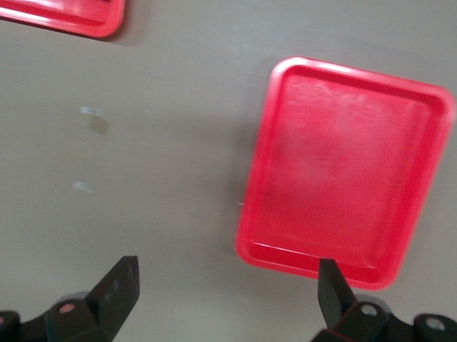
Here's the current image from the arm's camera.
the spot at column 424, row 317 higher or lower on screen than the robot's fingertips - lower
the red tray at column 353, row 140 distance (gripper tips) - 36.0 cm
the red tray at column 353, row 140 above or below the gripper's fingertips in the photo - above
